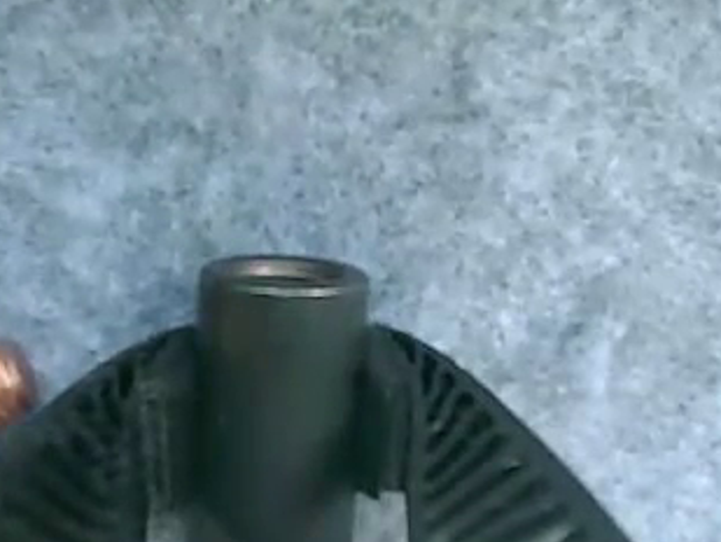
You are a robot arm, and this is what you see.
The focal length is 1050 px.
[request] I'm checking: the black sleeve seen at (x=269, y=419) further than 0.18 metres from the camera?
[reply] No
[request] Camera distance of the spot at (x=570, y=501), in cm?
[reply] 9.7 centimetres
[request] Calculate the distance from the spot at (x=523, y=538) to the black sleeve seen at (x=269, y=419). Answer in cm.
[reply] 3.2 centimetres
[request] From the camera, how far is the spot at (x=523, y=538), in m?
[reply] 0.094 metres
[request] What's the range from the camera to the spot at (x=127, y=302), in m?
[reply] 0.143 metres
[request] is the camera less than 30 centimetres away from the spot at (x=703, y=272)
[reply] Yes
